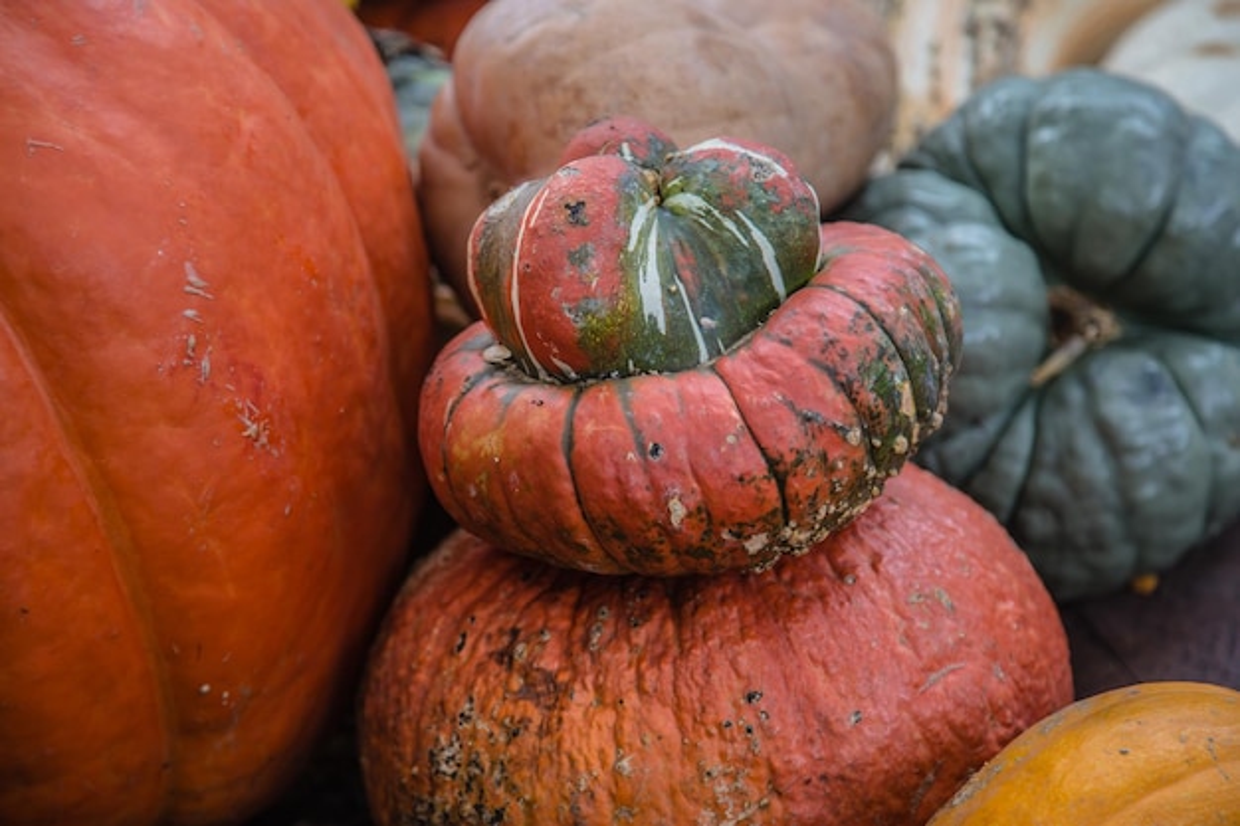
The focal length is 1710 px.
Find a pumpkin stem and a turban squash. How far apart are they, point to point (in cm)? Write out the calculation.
Pumpkin stem: at (1072, 331), depth ≈ 88.5 cm
Turban squash: at (674, 385), depth ≈ 60.4 cm
Offset across the image ≈ 21.7 cm
Depth offset = 88.5 − 60.4 = 28.1 cm
Distance = √(offset across the image² + depth offset²) = √(21.7² + 28.1²) = 35.5 cm
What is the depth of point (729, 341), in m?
0.625
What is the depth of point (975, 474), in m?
0.861
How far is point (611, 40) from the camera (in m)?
0.774
